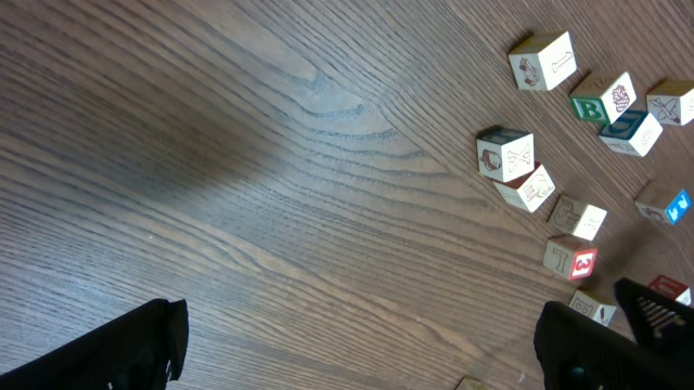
right shift needed to reach the blue-mark cube at pixel 664,200? Return JSON. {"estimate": true}
How would you describe where the pale cube at pixel 543,57 is, relative to the fingers, on all three gripper axes? [m] Roughly is fine. Return JSON. Use signs: + is right and up and forward. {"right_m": 0.14, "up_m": 0.05, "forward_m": 0.20}
Fingertips: closer than 0.1 m to the red-print cube at pixel 569,254? Return JSON. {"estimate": false}
How far ahead along the tool axis is the blue-mark cube at pixel 664,200 from the TCP? [m] Roughly is fine. Return JSON. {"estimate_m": 0.25}
